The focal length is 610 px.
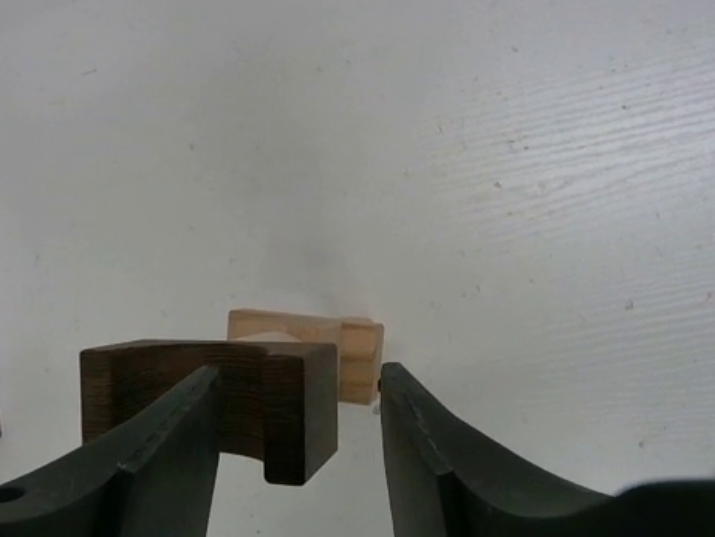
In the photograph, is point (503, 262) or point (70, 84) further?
point (70, 84)

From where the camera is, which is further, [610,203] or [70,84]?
[70,84]

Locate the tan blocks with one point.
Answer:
(358, 362)

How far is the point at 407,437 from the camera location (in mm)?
96

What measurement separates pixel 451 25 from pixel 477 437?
25.7cm

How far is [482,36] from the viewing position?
0.994 ft

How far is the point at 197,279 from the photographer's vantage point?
336mm

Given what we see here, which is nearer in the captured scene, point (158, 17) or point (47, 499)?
point (47, 499)

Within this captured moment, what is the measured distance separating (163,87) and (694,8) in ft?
0.868

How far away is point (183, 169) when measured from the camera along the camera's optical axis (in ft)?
1.112

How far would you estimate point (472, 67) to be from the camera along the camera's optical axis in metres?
0.304

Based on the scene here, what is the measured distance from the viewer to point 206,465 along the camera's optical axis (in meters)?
0.120

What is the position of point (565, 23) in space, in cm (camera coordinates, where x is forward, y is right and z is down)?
(29.5, 9.6, -11.4)

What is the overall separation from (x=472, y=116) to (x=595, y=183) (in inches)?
2.57

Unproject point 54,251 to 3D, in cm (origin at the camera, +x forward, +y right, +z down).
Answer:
(35.8, -18.2, -1.0)

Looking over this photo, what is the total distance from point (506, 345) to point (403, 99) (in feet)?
0.433

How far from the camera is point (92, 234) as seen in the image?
0.352 metres

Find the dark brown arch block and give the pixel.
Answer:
(243, 395)

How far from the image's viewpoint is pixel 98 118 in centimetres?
35.1
